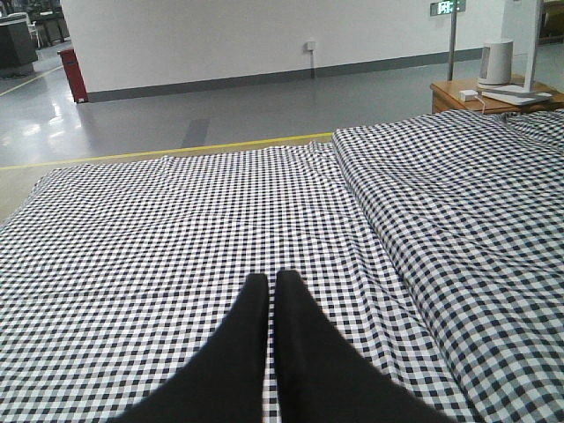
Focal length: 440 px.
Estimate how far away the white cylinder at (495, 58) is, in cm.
172.1
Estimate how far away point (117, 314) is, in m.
0.808
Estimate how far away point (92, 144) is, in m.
3.393
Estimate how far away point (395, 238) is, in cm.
84.5
